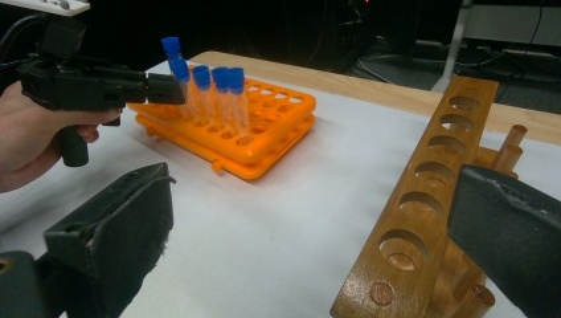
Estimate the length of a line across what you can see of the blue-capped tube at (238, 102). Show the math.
Physical size ~ 7.6 cm
Edge pixels: (234, 67), (244, 145)
Size in pixels = sqrt((244 - 234)**2 + (145 - 67)**2) = 79 px
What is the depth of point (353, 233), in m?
0.249
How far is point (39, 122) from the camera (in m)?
0.252
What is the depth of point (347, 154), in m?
0.326
